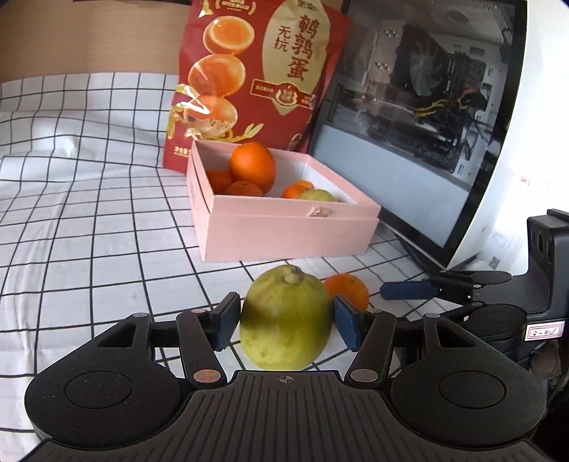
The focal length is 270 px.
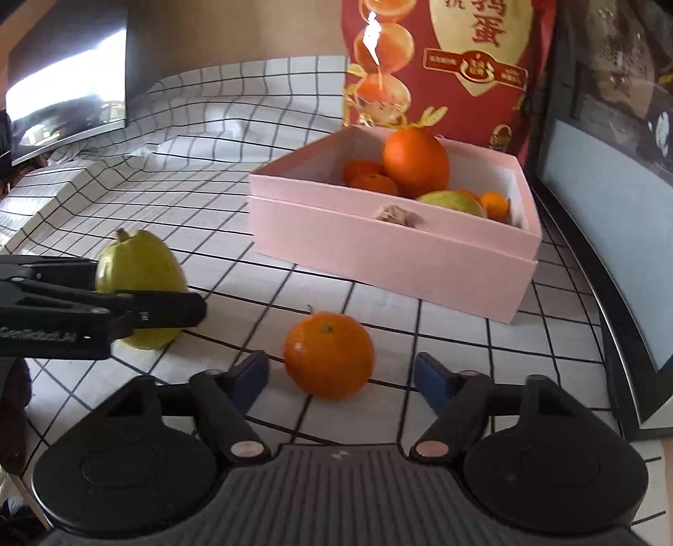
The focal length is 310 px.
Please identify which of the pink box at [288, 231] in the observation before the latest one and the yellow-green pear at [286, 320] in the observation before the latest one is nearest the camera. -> The yellow-green pear
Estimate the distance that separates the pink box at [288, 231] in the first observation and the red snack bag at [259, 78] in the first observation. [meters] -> 0.26 m
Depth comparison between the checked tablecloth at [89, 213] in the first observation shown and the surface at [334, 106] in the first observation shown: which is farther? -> The surface at [334, 106] in the first observation shown
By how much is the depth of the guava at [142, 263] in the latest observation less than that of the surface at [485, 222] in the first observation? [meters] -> 0.18 m
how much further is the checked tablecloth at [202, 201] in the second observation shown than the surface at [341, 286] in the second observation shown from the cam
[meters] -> 0.11 m
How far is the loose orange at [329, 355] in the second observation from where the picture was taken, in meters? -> 0.13 m
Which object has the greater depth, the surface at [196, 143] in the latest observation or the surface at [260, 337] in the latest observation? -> The surface at [196, 143] in the latest observation
